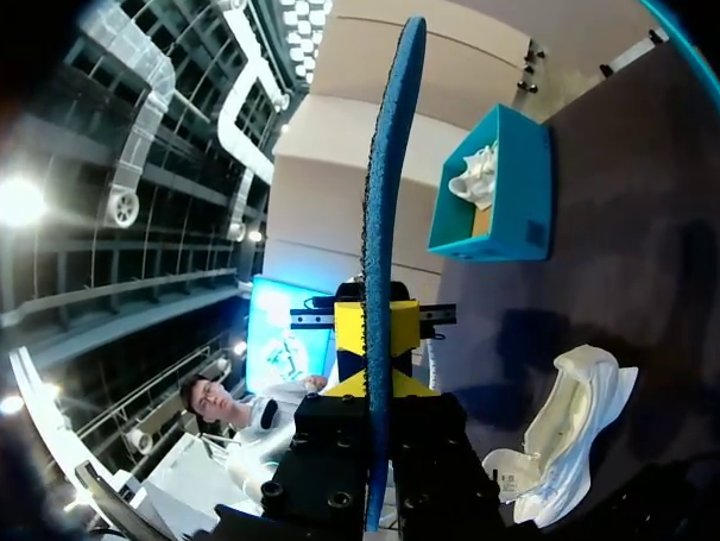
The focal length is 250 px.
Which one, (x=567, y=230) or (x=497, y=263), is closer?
(x=567, y=230)

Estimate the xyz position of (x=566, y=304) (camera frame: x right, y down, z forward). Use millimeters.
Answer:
(330, 54, 300)

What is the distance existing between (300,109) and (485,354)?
2.112m

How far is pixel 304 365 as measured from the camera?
5.980ft

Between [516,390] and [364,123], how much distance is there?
1974 mm

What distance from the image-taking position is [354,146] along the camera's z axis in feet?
5.445

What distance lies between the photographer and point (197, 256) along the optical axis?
512.2 cm

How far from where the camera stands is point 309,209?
1.852 m

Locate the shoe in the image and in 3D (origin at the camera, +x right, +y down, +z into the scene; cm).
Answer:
(567,442), at (26.8, 22.9, 18.2)

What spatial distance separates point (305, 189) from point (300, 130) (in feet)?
1.592

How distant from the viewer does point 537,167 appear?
36.5 centimetres

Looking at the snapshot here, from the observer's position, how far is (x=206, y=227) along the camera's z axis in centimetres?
520.2

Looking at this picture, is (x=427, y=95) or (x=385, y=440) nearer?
(x=385, y=440)

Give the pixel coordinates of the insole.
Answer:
(389,224)

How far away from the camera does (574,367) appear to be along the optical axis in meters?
0.167

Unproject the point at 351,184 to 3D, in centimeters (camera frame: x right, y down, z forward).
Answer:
(-7.0, -60.6, 170.7)

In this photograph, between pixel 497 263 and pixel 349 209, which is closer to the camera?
pixel 497 263

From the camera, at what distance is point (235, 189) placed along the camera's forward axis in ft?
17.774

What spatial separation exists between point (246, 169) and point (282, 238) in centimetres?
453.4
